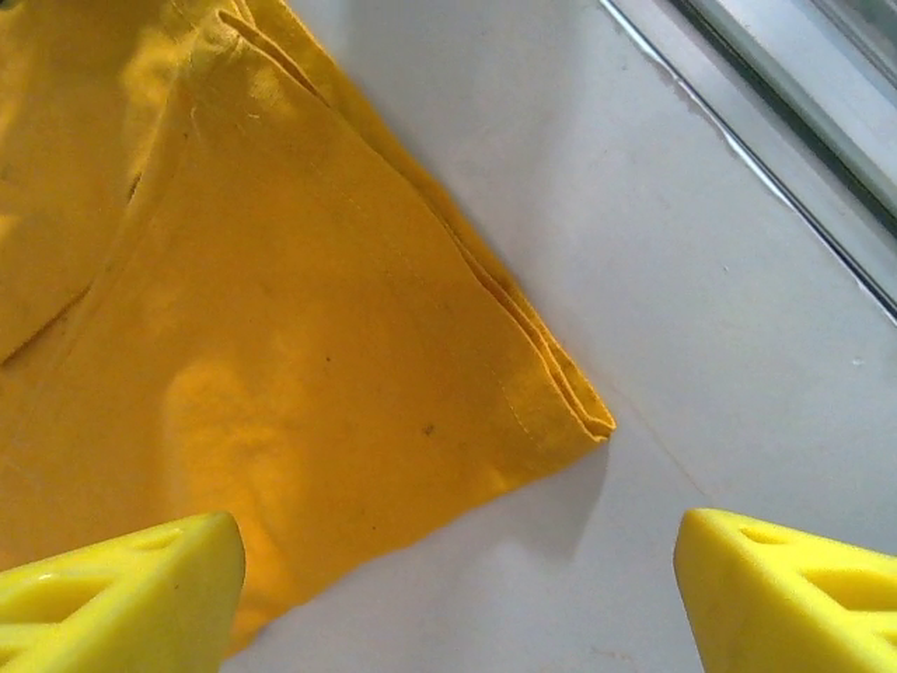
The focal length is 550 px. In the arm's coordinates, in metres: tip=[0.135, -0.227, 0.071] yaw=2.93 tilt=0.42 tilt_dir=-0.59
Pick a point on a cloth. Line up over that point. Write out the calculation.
Cloth: pixel (259, 323)
Spot straight below the gripper: (538, 415)
Error right in the picture ≈ -0.087 m
Error up in the picture ≈ 0.016 m
Picture right, in the arm's axes = (cos(yaw), sin(yaw)) = (cos(2.93), sin(2.93)) = (-0.978, 0.210)
Picture up, in the arm's axes = (-sin(yaw), cos(yaw)) = (-0.210, -0.978)
Move = error right · picture right + error up · picture up = -0.087 · (-0.978, 0.210) + 0.016 · (-0.210, -0.978) = (0.082, -0.034) m
Goal = tip + move = (0.135, -0.227) + (0.082, -0.034) = (0.217, -0.261) m
Distance to move = √(0.082² + (-0.034)²) = 0.089 m
Lined up already (within 0.02 m)? 0.089 ≥ 0.02, so no
